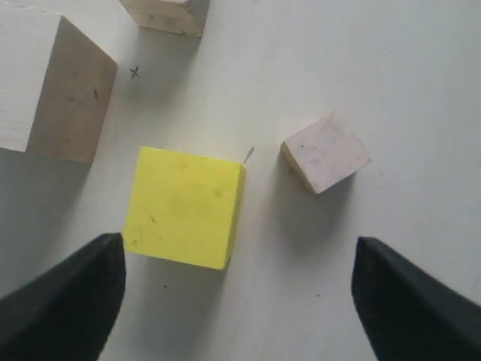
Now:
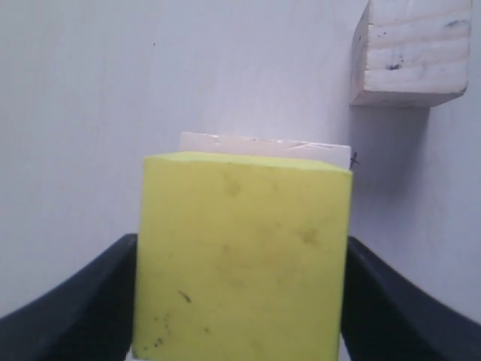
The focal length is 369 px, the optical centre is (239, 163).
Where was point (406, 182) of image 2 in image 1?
[173, 95]
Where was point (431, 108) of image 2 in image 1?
[202, 39]
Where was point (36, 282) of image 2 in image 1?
out of view
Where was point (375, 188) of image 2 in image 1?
[149, 98]
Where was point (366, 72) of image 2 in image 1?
out of view
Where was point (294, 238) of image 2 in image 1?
moved
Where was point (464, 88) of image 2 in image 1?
[187, 1]
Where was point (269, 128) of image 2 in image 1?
hidden
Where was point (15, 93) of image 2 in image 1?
out of view
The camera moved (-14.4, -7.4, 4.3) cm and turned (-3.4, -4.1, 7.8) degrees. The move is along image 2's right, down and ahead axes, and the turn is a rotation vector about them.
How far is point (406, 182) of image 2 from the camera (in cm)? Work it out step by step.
Match in image 1: (173, 95)
Lens distortion: small
Corrected for the turn = (173, 95) rotated by (3.4, 4.1, -7.8) degrees = (189, 81)
Parallax in x = 189 - 406 = -217 px
Pixels from centre = 189 - 239 = -50 px
Depth = (focal length * move right - pixels from centre * move ahead) / parallax = (369 * (-14.4) - (-50) * 4.3) / (-217) = (-5313.6 - (-215)) / (-217) = -5098.6 / (-217) = 23.5 cm
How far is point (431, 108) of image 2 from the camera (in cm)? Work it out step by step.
Match in image 1: (202, 39)
Lens distortion: small
Corrected for the turn = (202, 39) rotated by (3.4, 4.1, -7.8) degrees = (210, 20)
Parallax in x = 210 - 431 = -221 px
Pixels from centre = 210 - 239 = -29 px
Depth = (focal length * move right - pixels from centre * move ahead) / parallax = (369 * (-14.4) - (-29) * 4.3) / (-221) = (-5313.6 - (-124.7)) / (-221) = -5188.9 / (-221) = 23.5 cm
